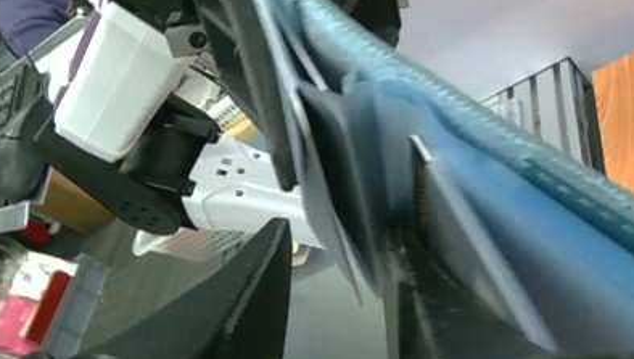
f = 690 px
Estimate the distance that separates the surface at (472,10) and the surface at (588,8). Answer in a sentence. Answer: Between the surface at (472,10) and the surface at (588,8), the distance is 118 millimetres.
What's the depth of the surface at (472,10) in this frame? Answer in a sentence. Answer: The surface at (472,10) appears at a camera distance of 714 millimetres.
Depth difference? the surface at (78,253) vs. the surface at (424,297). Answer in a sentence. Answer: Taking the surface at (424,297) as the reference, the surface at (78,253) is farther away by 4173 millimetres.
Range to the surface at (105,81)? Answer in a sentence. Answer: The photo places the surface at (105,81) at a depth of 428 millimetres.
